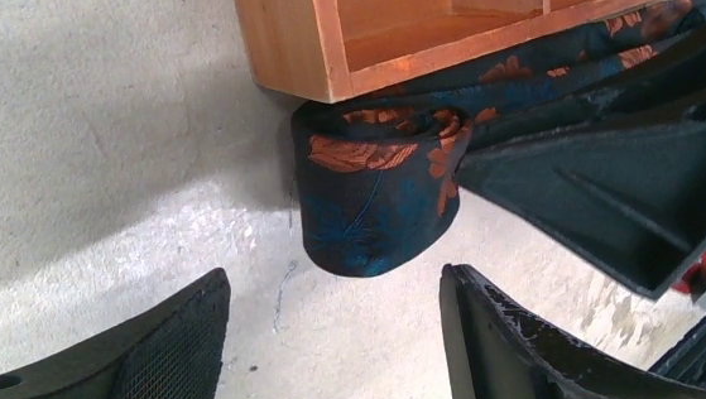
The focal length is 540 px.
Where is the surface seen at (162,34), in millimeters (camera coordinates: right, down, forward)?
(-55, -48, 158)

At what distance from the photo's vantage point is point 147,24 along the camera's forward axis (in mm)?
155

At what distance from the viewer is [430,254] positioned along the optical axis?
0.250 meters

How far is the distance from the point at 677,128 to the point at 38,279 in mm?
190

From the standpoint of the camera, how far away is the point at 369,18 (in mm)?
192

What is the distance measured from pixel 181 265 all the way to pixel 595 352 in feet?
0.440

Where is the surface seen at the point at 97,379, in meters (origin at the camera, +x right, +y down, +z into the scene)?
(-0.036, 0.025, 0.078)

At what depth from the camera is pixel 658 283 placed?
177mm

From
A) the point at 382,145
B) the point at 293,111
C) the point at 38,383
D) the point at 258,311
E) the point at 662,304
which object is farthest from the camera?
the point at 662,304

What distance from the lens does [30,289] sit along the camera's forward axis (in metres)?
0.158

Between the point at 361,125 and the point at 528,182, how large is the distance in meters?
0.064

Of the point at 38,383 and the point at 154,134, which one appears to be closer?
the point at 38,383

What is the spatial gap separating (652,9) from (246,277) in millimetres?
256

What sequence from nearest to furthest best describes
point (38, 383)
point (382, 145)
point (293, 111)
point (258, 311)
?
1. point (38, 383)
2. point (382, 145)
3. point (293, 111)
4. point (258, 311)

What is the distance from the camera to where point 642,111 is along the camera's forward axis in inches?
7.21

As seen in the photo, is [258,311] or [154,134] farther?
[258,311]

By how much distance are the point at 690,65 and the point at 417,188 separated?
0.102m

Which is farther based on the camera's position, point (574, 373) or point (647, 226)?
point (647, 226)

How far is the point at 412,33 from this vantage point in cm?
18.3

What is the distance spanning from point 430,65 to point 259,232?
0.085 meters

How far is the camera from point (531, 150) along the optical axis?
0.590 feet

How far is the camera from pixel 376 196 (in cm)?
15.7

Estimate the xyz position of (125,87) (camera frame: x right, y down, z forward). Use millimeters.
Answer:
(-65, -32, 157)
